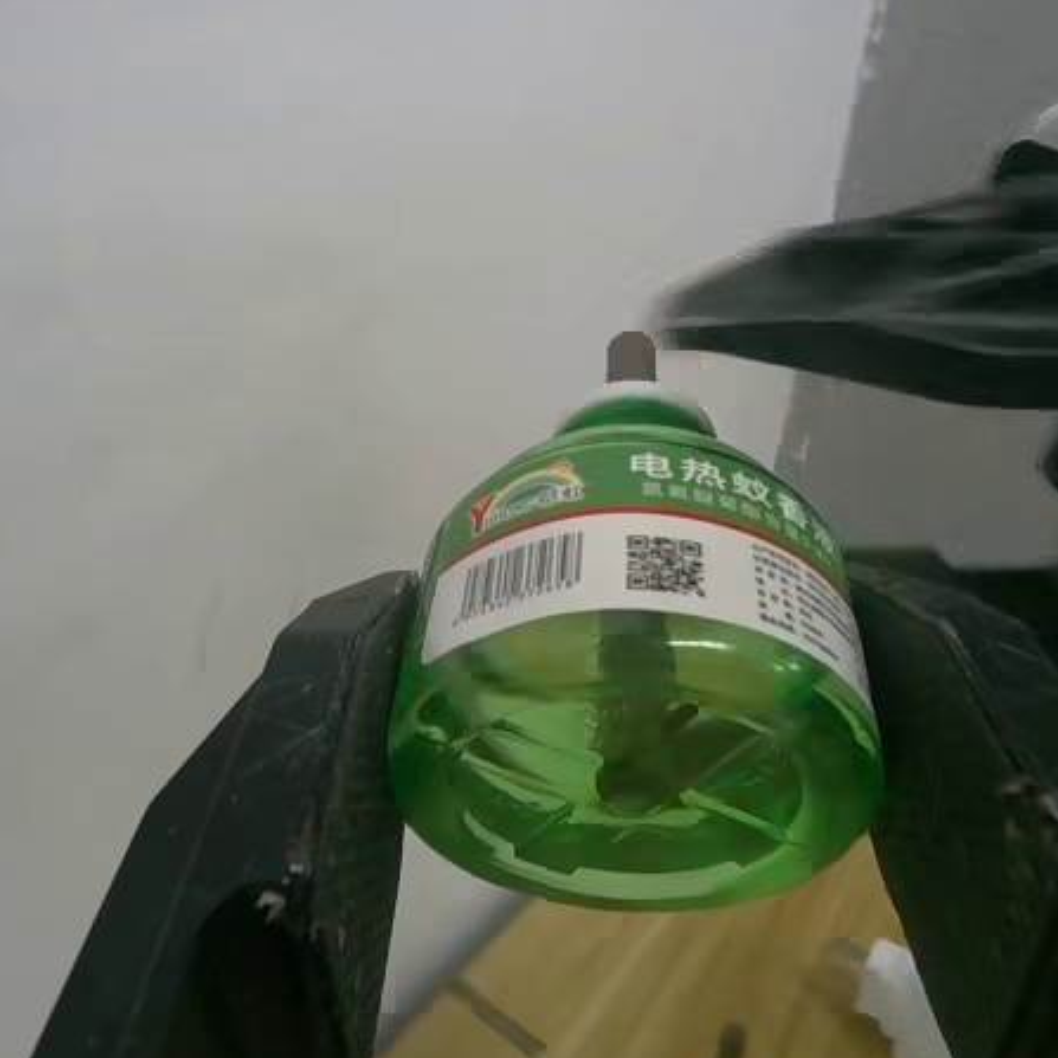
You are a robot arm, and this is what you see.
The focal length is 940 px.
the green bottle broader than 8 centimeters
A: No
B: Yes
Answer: A: No
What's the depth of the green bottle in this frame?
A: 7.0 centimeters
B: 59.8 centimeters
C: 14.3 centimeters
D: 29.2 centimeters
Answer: A: 7.0 centimeters
